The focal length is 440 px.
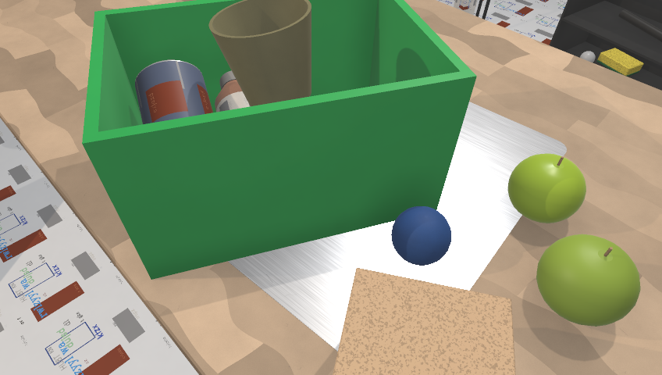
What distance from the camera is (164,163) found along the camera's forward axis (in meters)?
0.330

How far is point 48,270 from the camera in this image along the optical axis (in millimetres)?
1206

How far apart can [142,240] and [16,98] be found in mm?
395

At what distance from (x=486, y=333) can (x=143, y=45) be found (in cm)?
41.3

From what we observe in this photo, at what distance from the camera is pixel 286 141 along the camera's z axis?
1.153 feet

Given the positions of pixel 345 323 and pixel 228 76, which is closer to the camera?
pixel 345 323

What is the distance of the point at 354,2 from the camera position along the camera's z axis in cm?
49.2

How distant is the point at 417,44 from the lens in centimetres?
43.1

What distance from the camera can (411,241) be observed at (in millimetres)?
404

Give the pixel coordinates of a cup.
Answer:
(269, 54)

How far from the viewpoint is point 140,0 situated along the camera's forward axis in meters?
0.826

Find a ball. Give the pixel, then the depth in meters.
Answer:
(421,235), 0.401 meters

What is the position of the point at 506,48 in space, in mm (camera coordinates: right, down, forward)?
(289, -230, 734)

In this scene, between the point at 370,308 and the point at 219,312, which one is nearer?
the point at 370,308

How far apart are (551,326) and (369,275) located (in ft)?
0.654

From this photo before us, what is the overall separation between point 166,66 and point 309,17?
14.6 centimetres

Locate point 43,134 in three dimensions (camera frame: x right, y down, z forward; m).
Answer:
(-0.363, -0.066, 0.561)

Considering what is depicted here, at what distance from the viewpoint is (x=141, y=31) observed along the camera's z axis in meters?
0.444

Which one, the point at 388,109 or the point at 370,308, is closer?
the point at 370,308
